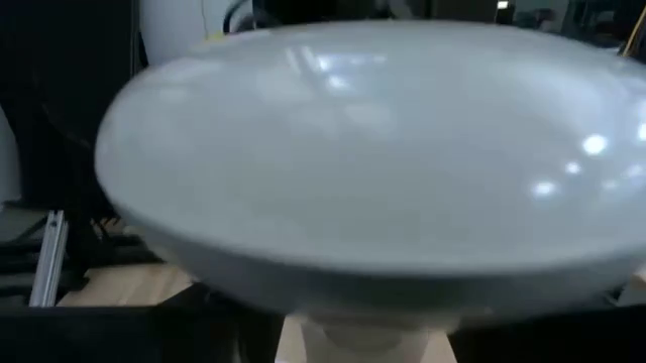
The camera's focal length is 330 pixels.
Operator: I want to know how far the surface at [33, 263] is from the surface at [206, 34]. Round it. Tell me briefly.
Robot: Around 225 cm, point to point.
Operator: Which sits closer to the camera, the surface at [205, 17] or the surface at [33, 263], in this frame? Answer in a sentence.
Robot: The surface at [33, 263] is closest.
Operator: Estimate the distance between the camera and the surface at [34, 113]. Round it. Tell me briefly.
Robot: Somewhere near 42 cm.
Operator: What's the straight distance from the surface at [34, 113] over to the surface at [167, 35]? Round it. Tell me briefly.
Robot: Around 238 cm, point to point.
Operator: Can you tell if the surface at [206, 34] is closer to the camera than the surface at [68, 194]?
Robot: no
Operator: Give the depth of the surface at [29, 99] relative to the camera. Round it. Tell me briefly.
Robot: Looks like 42 cm.
